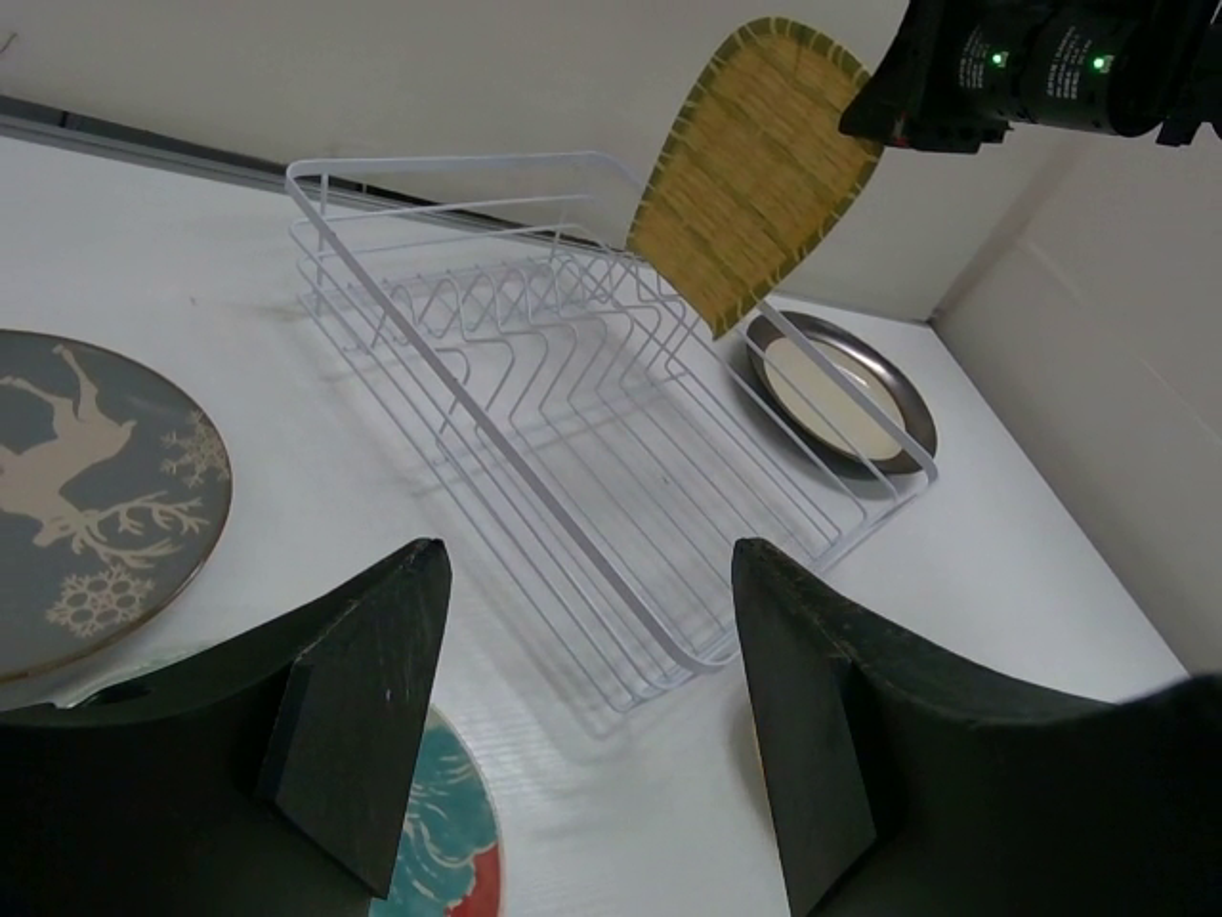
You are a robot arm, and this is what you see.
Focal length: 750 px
Edge to edge, the tan woven plate at column 755, row 172 spans 202 millimeters.
The scene depth at the red-and-teal plate at column 449, row 843 is 346 millimeters.
Comparing how far the tan woven plate at column 755, row 172 and the grey deer plate at column 86, row 499 are from the camera, the farther is the tan woven plate.
